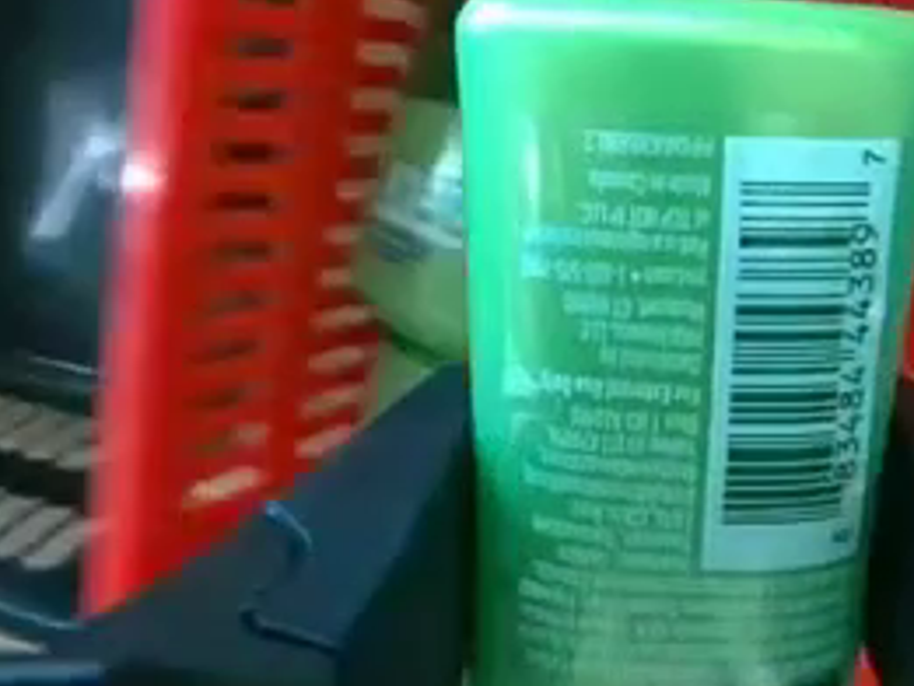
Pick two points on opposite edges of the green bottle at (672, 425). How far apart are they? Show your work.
Actual size ≈ 3.0 cm
Endpoints: (471, 421), (884, 431)
Size in pixels = √((884 - 471)² + (431 - 421)²) = 413 px
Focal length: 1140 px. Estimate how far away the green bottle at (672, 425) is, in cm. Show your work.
Distance from the camera = focal length · actual size / size in pixels = 1140 · 3.0 / 413 = 8.3 cm
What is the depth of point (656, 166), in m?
0.073
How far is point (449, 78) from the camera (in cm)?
15.9
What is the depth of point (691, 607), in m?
0.078
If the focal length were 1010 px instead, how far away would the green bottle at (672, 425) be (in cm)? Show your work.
Distance from the camera = focal length · actual size / size in pixels = 1010 · 3.0 / 413 = 7.3 cm
